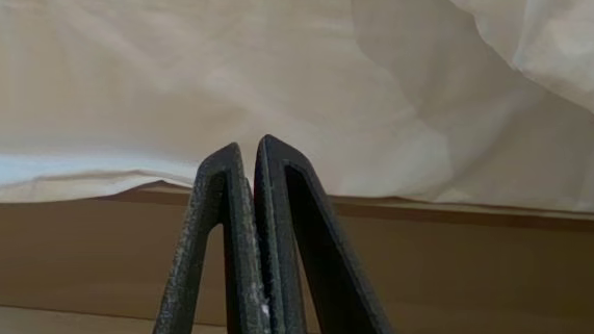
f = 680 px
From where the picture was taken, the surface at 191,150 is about 68.2 cm away.
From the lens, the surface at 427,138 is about 67.7 cm away.
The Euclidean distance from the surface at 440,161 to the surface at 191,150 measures 24.3 cm.
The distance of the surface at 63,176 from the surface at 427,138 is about 36.9 cm.
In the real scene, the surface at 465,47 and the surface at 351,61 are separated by 9.9 cm, point to point.
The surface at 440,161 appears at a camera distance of 68.4 cm.
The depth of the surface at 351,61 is 64.5 cm.
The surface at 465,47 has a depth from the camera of 63.1 cm.
